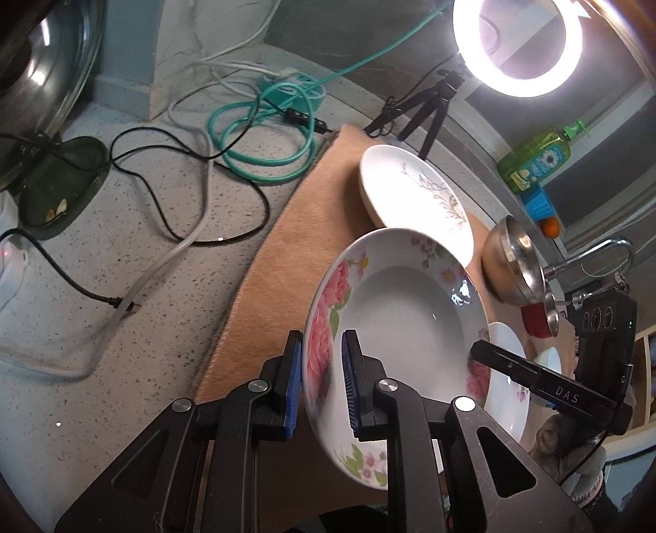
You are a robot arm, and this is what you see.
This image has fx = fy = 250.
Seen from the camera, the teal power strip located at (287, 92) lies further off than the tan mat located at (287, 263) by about 10.7cm.
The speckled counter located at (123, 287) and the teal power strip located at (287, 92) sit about 33.7cm from each other.
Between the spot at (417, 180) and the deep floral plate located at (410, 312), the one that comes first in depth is the deep floral plate located at (410, 312).
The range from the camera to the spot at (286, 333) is 17.8cm.
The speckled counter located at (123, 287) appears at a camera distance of 16.0cm.
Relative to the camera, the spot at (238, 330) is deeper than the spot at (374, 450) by 4.4cm.
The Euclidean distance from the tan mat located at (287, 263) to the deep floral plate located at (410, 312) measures 10.3cm.
